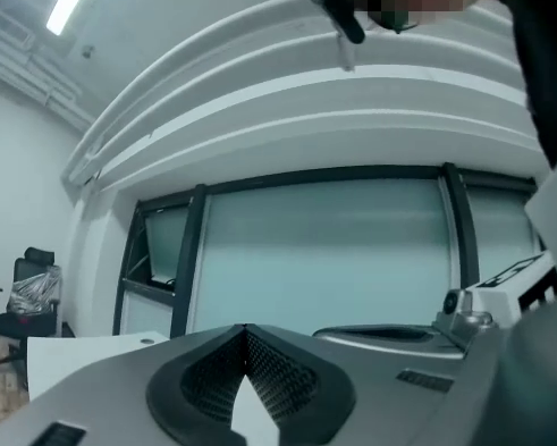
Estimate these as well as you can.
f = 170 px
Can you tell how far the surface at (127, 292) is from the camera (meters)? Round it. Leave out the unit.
1.20
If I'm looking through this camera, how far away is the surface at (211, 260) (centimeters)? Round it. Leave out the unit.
107
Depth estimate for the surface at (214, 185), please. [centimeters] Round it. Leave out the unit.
120
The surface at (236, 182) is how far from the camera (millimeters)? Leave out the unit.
1159
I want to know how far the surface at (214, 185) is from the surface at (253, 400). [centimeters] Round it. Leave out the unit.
124
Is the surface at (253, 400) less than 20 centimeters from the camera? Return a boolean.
false
